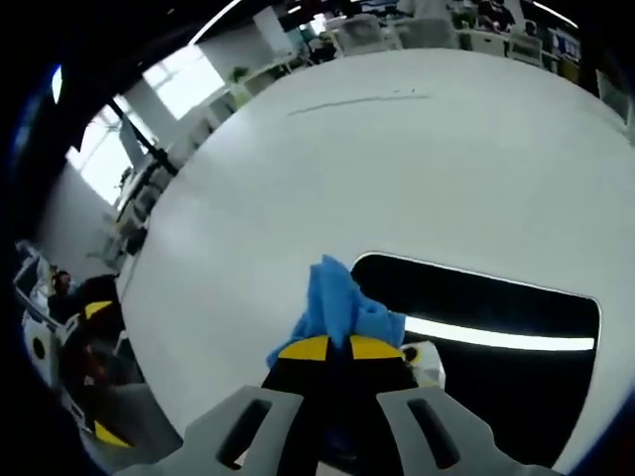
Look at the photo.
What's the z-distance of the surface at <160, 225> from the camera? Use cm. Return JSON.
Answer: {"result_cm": 39.0}
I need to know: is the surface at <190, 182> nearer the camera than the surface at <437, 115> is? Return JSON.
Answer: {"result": false}
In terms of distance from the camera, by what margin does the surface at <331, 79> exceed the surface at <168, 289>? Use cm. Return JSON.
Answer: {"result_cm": 21.9}
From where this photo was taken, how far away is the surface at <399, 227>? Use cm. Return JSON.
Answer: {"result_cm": 16.3}
